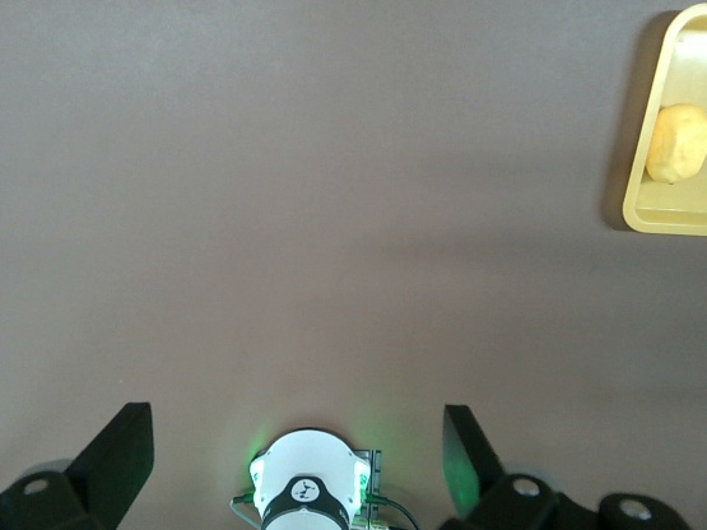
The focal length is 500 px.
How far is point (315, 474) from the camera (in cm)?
71.0
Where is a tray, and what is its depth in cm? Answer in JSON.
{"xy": [651, 214], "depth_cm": 63.1}
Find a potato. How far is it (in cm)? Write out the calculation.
Location: (680, 143)
Edges: (670, 183), (690, 104)
Apparent size = √((690 - 670)² + (183 - 104)²) = 81 px
Physical size ≈ 9.2 cm
Distance = focal length · physical size / apparent size = 500 · 9.2 / 81 = 56.8 cm
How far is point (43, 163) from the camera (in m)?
0.647
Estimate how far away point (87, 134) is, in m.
0.632
